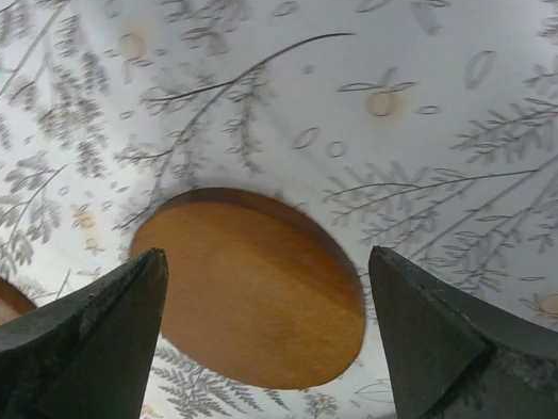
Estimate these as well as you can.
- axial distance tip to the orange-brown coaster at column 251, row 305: 0.012 meters.
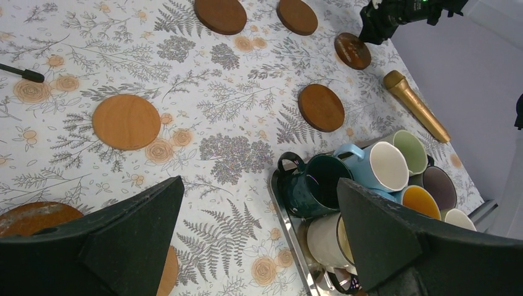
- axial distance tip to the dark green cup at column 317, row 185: 0.171 meters.
